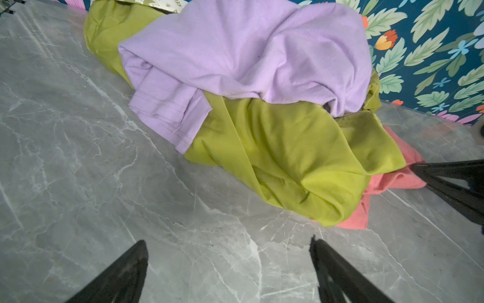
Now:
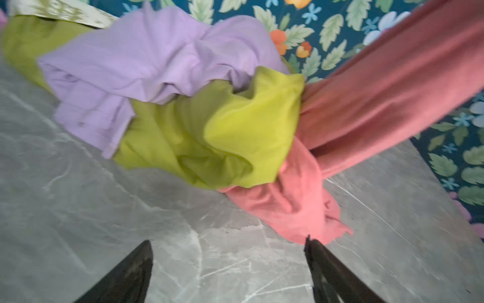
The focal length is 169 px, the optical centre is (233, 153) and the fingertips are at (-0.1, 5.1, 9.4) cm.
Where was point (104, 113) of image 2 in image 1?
[178, 105]
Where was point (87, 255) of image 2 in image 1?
[151, 251]
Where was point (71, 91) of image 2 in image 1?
[145, 79]
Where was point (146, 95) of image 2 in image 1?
[222, 90]
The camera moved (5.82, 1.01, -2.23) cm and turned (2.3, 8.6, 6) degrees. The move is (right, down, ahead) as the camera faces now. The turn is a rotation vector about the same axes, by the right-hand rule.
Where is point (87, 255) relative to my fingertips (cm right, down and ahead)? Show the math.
Match in image 1: (151, 251)
Lens distortion: small
Corrected for the turn = (151, 251) rotated by (-2.3, -8.6, -6) degrees = (127, 280)
Shift in x = 127 - 87 = 40 px
Pixels from centre = 127 - 233 = -106 px
Depth = (focal length * move right - pixels from centre * move ahead) / shift = (169 * 5.82 - (-106) * (-2.23)) / 40 = (983.58 - 236.38) / 40 = 747.2 / 40 = 18.7 cm
Right of the camera ~ -16.2 cm
Down from the camera ~ 10.6 cm
Offset = (right, down, depth) - fingertips = (-16.2, 10.6, 18.7) - (-0.1, 5.1, 9.4) = (-16.1, 5.5, 9.3) cm
Would the fingertips close on that exact spot? no
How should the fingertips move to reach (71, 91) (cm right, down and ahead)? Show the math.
Match in image 1: (145, 79)
Lens distortion: small
Corrected for the turn = (145, 79) rotated by (-2.3, -8.6, -6) degrees = (104, 92)
Shift in x = 104 - 71 = 33 px
Pixels from centre = 104 - 233 = -129 px
Depth = (focal length * move right - pixels from centre * move ahead) / shift = (169 * 5.82 - (-129) * (-2.23)) / 33 = (983.58 - 287.67) / 33 = 695.91 / 33 = 21.1 cm
Right of the camera ~ -20.3 cm
Down from the camera ~ -7.3 cm
Offset = (right, down, depth) - fingertips = (-20.3, -7.3, 21.1) - (-0.1, 5.1, 9.4) = (-20.2, -12.4, 11.7) cm
Would the fingertips close on that exact spot? no
